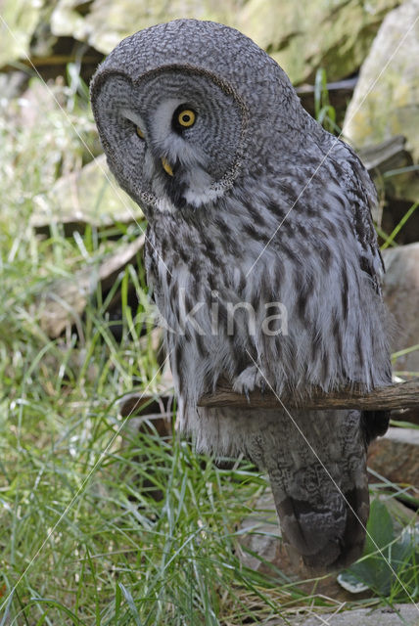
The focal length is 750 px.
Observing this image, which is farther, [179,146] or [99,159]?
[99,159]

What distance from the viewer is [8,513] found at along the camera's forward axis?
118 inches

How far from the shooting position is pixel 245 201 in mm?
2061

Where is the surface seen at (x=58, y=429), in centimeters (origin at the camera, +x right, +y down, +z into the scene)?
(-74, 57, 365)

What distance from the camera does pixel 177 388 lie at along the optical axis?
7.87 feet

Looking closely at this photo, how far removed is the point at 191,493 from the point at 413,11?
3136mm

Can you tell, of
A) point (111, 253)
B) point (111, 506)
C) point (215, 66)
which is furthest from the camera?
point (111, 253)

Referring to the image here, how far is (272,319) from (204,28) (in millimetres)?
814

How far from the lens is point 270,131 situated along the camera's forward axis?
2043mm

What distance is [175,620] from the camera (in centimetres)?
231

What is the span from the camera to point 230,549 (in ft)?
8.79

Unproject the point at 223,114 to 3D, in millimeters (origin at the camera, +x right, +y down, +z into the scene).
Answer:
(38, -537, 2033)

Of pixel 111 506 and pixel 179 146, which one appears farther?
pixel 111 506

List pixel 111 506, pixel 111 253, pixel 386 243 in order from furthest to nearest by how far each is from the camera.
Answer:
pixel 111 253, pixel 386 243, pixel 111 506

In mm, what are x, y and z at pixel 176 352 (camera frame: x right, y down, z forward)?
(-102, 124, 2340)

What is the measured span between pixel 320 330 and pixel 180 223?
1.65 feet

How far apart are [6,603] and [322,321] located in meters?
1.23

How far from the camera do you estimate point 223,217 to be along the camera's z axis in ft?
6.81

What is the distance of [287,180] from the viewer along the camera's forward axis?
207cm

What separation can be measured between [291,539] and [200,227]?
1.11 meters

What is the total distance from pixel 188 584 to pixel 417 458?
1.06m

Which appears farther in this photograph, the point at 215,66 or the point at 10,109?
the point at 10,109

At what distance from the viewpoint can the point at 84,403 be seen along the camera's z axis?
3.89m
